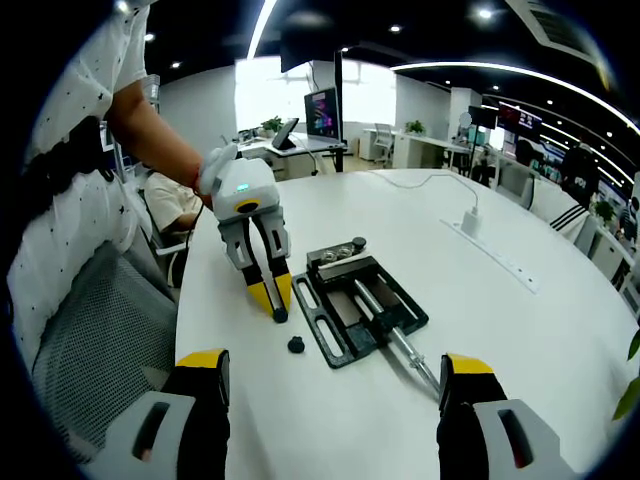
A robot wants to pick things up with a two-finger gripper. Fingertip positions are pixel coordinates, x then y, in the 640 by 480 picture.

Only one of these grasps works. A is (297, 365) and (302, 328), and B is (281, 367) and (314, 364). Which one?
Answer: A

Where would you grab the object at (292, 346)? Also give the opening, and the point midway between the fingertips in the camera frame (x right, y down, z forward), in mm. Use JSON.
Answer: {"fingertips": [[279, 349], [312, 342]], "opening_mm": 38, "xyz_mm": [-37, 102, 217]}

